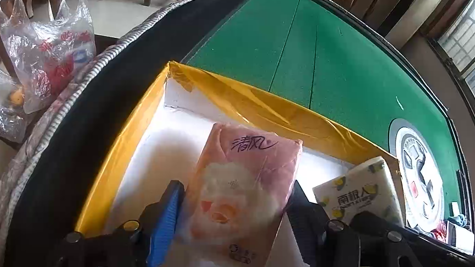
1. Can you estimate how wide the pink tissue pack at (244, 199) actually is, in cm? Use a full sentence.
From the image, the width of the pink tissue pack at (244, 199) is estimated at 4.8 cm.
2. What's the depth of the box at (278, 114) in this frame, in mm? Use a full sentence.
The camera is separated from the box at (278, 114) by 150 mm.
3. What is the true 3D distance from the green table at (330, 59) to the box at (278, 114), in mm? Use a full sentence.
Measured in 3D, the distance from the green table at (330, 59) to the box at (278, 114) is 198 mm.
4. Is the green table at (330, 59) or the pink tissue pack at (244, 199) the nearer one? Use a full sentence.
Comparing the green table at (330, 59) with the pink tissue pack at (244, 199), the nearer to the camera is the pink tissue pack.
